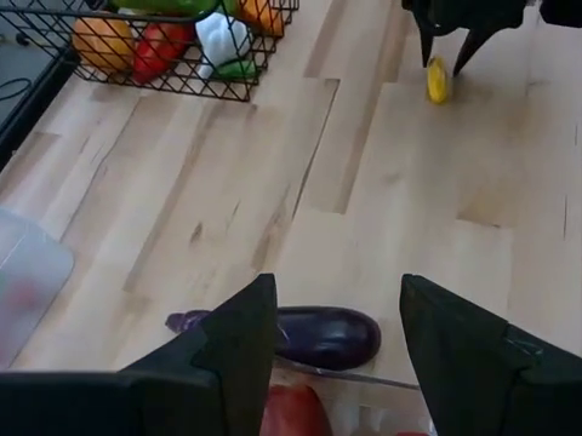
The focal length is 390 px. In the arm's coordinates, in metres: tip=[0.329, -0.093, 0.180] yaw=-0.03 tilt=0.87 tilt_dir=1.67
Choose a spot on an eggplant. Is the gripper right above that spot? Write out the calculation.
Eggplant: pixel (329, 338)
Spot straight below the gripper: (361, 381)
Error right in the image ≈ -0.018 m
Error up in the image ≈ 0.022 m
Image right, in the arm's axes = (cos(yaw), sin(yaw)) = (cos(-0.03), sin(-0.03)) = (1.000, -0.030)
Image up, in the arm's axes = (-sin(yaw), cos(yaw)) = (0.030, 1.000)
Move = error right · image right + error up · image up = -0.018 · (1.000, -0.030) + 0.022 · (0.030, 1.000) = (-0.017, 0.023) m
Goal = tip + move = (0.329, -0.093) + (-0.017, 0.023) = (0.312, -0.070) m
Distance to move = √((-0.017)² + 0.023²) = 0.029 m
Lined up (within 0.02 m)? 0.029 ≥ 0.02, so no
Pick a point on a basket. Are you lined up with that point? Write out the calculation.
Basket: pixel (210, 49)
Spot straight below the gripper: (361, 381)
Error right in the image ≈ -0.134 m
Error up in the image ≈ 0.332 m
Image right, in the arm's axes = (cos(yaw), sin(yaw)) = (cos(-0.03), sin(-0.03)) = (1.000, -0.030)
Image up, in the arm's axes = (-sin(yaw), cos(yaw)) = (0.030, 1.000)
Move = error right · image right + error up · image up = -0.134 · (1.000, -0.030) + 0.332 · (0.030, 1.000) = (-0.124, 0.336) m
Goal = tip + move = (0.329, -0.093) + (-0.124, 0.336) = (0.205, 0.243) m
Distance to move = √((-0.124)² + 0.336²) = 0.358 m
Lined up (within 0.02 m)? 0.358 ≥ 0.02, so no
